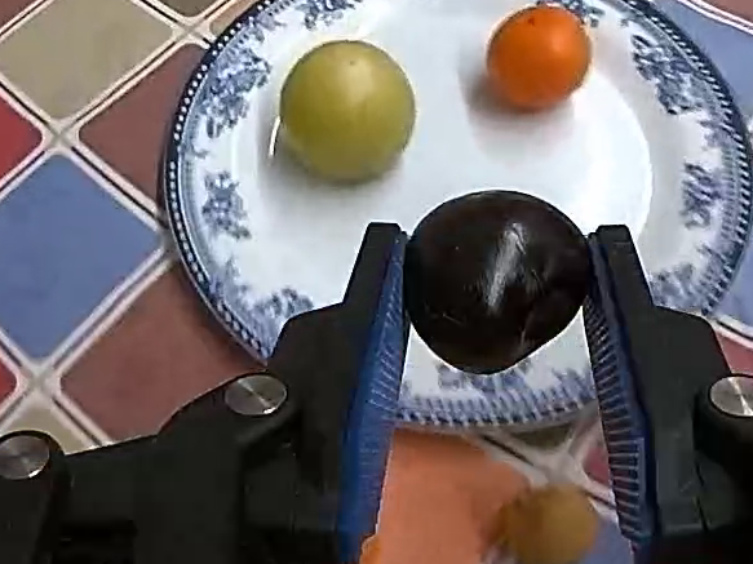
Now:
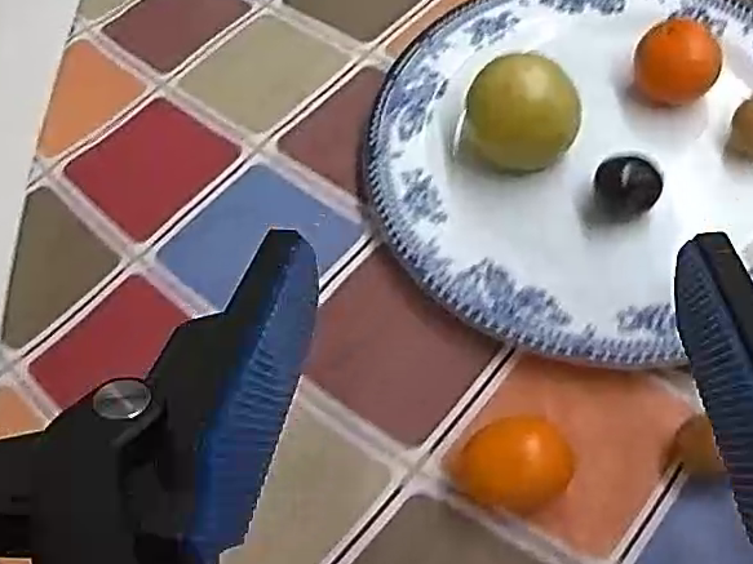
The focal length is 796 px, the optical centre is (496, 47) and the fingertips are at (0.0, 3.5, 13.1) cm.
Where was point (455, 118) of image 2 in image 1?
[273, 112]
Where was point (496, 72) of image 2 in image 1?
[317, 64]
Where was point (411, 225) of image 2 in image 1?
[208, 240]
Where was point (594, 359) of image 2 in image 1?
[408, 419]
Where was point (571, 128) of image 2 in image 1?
[401, 133]
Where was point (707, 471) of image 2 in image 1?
[535, 558]
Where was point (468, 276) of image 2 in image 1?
[267, 308]
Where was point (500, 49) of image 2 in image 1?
[331, 34]
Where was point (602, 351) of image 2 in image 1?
[418, 410]
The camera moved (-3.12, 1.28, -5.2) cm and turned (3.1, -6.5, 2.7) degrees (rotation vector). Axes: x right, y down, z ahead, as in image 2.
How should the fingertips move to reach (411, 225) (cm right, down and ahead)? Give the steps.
Same point in image 1: (208, 240)
Lens distortion: too large to triangulate
Depth by eye ~ 30.7 cm
Right of the camera ~ -3.4 cm
Down from the camera ~ 7.0 cm
Offset = (right, down, depth) - fingertips = (-3.4, 7.0, 30.7) - (0.0, 3.5, 13.1) = (-3.4, 3.5, 17.6) cm
Would the fingertips close on that exact spot? no
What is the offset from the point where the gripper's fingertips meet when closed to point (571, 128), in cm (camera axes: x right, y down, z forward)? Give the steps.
Same point in image 1: (401, 133)
Lens distortion: small
Corrected for the turn = (401, 133) rotated by (-3.1, 6.5, -2.7) degrees = (497, 178)
Disparity in x = 497 - 571 = -74 px
Pixels from centre = 497 - 496 = 1 px
Depth = (focal length * move right - pixels from centre * move ahead) / disparity = (796 * (-3.12) - 1 * (-5.2)) / (-74) = (-2483.52 - (-5.2)) / (-74) = -2478.32 / (-74) = 33.5 cm
Right of the camera = (x - centre x) * depth / focal length = (571 - 496) * 33.5 / 796 = 3.2 cm
Down from the camera = (y - centre y) * depth / focal length = (128 - 47) * 33.5 / 796 = 3.4 cm
Offset = (right, down, depth) - fingertips = (3.2, 3.4, 33.5) - (0.0, 3.5, 13.1) = (3.2, -0.1, 20.4) cm
Would the fingertips close on that exact spot? no
